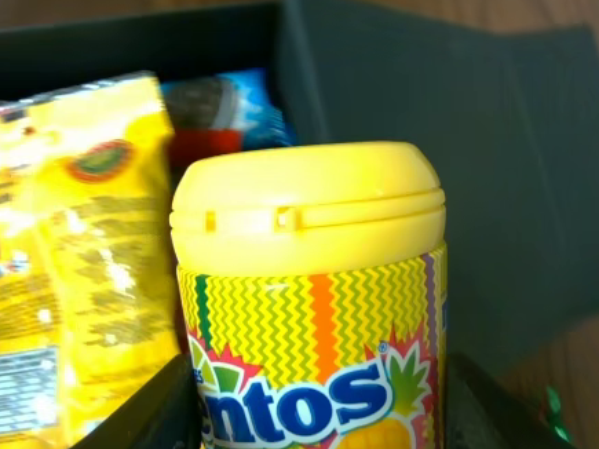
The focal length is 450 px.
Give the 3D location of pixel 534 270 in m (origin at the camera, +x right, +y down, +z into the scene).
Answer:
(0.143, 0.028, 0.266)

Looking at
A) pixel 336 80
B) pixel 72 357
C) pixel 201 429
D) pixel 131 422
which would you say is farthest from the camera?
pixel 336 80

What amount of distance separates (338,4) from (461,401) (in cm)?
19.8

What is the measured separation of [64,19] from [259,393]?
0.921 ft

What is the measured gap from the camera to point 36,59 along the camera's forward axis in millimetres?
205

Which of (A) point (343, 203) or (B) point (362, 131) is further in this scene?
(B) point (362, 131)

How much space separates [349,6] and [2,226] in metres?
0.187

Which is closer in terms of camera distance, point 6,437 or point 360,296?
point 360,296

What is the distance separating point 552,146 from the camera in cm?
30.1

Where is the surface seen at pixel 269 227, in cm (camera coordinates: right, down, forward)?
(-0.5, 0.1, 7.1)

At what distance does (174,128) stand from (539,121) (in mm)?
242

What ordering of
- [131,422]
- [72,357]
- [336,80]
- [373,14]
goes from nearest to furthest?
1. [131,422]
2. [72,357]
3. [336,80]
4. [373,14]

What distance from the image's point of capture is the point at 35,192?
18.7 cm

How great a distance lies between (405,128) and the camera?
0.748 ft

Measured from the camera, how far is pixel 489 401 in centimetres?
7.1

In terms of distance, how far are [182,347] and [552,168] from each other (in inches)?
10.42

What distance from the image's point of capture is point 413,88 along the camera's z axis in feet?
0.782

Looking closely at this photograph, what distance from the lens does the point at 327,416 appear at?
73mm

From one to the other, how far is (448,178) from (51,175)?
190 millimetres

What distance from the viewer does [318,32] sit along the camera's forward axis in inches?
8.19

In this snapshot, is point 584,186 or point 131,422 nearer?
point 131,422

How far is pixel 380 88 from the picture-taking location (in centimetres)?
22.4

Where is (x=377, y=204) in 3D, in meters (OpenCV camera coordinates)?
(0.013, -0.003, 0.073)
